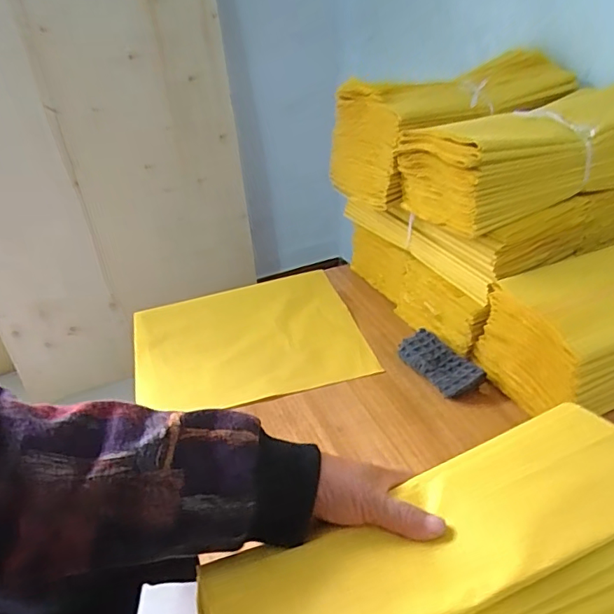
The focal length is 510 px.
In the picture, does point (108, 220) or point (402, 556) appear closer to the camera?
point (402, 556)

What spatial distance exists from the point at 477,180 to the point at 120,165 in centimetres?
81.0

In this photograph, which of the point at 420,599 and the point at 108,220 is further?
the point at 108,220

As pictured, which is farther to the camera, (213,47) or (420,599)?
(213,47)

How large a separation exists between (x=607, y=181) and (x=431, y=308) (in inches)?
10.02

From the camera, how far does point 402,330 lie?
700mm

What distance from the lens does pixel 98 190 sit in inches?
42.45

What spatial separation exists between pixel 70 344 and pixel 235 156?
0.57 meters

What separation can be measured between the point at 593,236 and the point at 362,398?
35.7 centimetres

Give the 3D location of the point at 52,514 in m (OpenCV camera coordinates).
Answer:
(-0.143, 0.117, 0.286)

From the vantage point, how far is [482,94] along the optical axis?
2.204 ft

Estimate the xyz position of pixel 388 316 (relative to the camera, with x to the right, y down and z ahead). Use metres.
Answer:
(0.117, 0.015, 0.724)

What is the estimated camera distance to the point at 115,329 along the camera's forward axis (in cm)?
119.3

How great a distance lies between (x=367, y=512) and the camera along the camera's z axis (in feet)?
1.09

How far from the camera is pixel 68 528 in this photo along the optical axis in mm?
293

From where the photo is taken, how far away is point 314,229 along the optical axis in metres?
1.47

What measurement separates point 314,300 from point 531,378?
0.32 metres

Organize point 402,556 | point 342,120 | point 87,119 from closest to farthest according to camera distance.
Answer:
point 402,556
point 342,120
point 87,119

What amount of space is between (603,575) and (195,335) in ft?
1.78

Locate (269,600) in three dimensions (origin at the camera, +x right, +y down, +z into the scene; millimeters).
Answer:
(-22, 174, 293)

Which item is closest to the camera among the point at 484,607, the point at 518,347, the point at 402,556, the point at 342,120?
the point at 484,607

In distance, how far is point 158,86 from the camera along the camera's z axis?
1081 mm

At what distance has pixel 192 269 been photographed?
3.998ft
